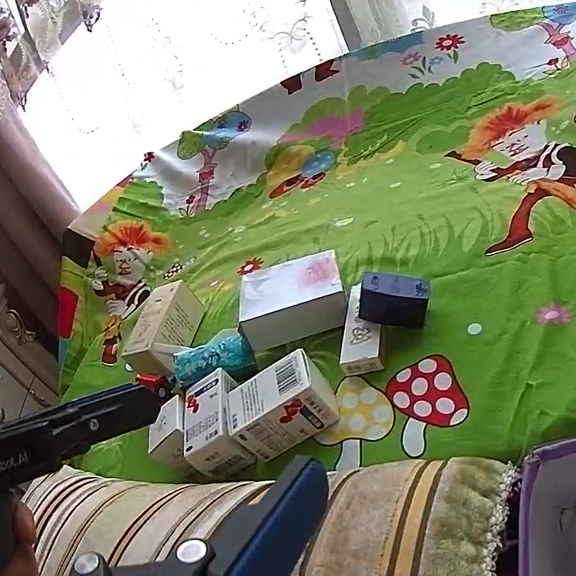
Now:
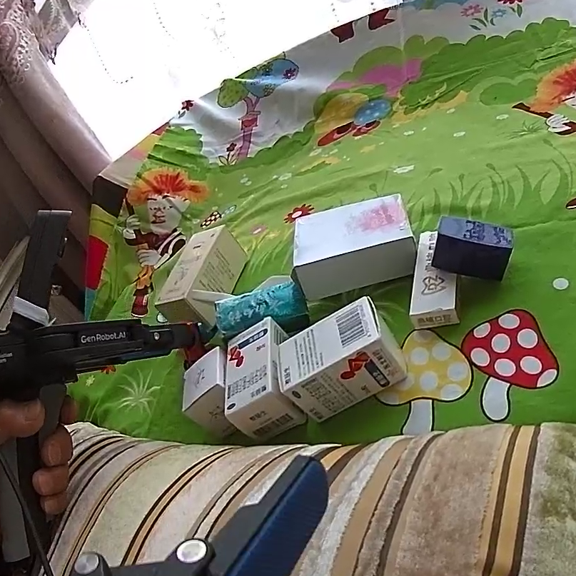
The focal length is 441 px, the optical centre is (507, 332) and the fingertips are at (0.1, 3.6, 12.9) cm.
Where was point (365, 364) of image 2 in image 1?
[299, 409]
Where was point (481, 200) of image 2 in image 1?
[409, 251]
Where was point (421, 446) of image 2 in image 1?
[341, 480]
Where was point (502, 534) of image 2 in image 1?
[401, 553]
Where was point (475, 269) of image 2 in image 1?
[397, 319]
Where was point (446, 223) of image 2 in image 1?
[369, 279]
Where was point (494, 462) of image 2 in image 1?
[399, 492]
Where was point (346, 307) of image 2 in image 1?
[283, 359]
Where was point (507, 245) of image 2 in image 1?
[423, 296]
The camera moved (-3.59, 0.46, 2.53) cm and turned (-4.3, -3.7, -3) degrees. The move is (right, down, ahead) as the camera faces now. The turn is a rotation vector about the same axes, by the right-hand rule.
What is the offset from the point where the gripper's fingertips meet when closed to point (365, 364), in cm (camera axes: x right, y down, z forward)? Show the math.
Match in image 1: (299, 409)
Lens distortion: too large to triangulate
Depth ≈ 24.0 cm
Right of the camera ≈ -8.0 cm
Down from the camera ≈ 1.8 cm
From the fingertips = (right, down, depth) − fingertips = (-8.0, 1.8, 24.0) − (0.1, 3.6, 12.9) = (-8.1, -1.8, 11.1) cm
If I closed now, would that point be between the fingertips? no
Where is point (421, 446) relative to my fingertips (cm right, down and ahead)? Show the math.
Match in image 1: (341, 480)
Lens distortion: too large to triangulate
Depth ≈ 18.7 cm
Right of the camera ≈ -3.8 cm
Down from the camera ≈ 5.0 cm
From the fingertips = (right, down, depth) − fingertips = (-3.8, 5.0, 18.7) − (0.1, 3.6, 12.9) = (-3.9, 1.4, 5.8) cm
If I closed now, would that point be between the fingertips? no
